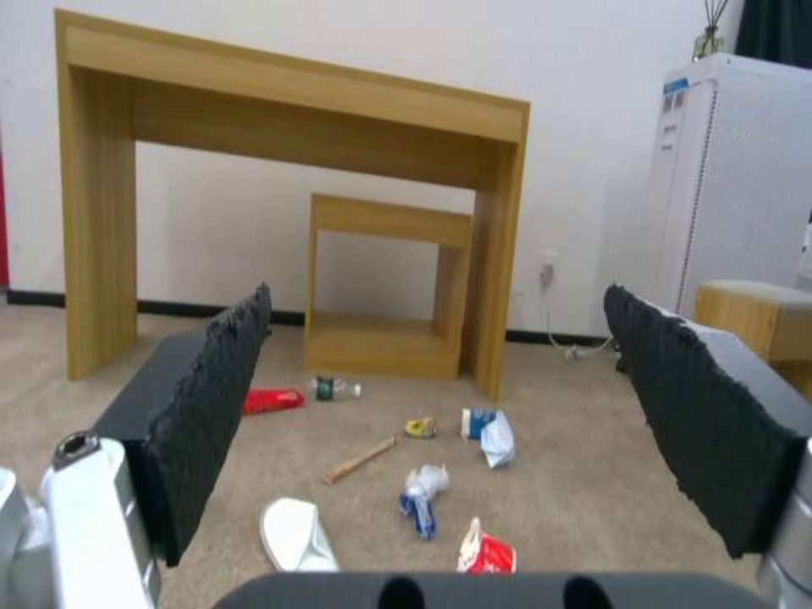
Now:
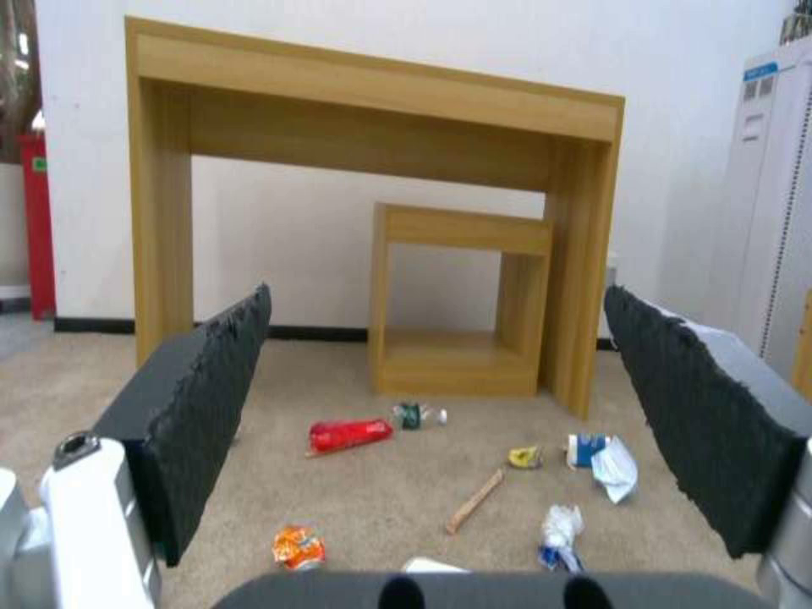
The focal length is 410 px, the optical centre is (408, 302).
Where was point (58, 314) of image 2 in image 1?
[11, 287]
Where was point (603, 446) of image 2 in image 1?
[492, 420]
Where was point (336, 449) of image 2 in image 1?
[247, 413]
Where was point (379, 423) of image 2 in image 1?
[291, 392]
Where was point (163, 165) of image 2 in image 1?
[100, 150]
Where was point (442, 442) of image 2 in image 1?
[350, 413]
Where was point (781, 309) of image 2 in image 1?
[688, 307]
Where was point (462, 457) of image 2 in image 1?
[364, 425]
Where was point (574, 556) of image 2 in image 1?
[427, 505]
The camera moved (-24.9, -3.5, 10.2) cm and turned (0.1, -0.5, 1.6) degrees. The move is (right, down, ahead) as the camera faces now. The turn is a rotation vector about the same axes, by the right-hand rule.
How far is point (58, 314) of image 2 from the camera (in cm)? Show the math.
In image 1: (11, 287)
Lens distortion: small
Without the rotation = (11, 287) rotated by (-0.1, 0.5, -1.6) degrees = (18, 299)
Disparity in x = 18 - 58 = -40 px
Pixels from centre = 18 - 408 = -390 px
Depth = (focal length × move right - pixels from centre × move ahead) / disparity = (410 × (-24.9) - (-390) × 10.2) / (-40) = (-10209 - (-3978)) / (-40) = -6231 / (-40) = 155.8 cm
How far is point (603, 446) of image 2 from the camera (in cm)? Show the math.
In image 1: (492, 420)
Lens distortion: small, but non-square pixels can throw off triangulation
Depth by eye ≈ 106.8 cm
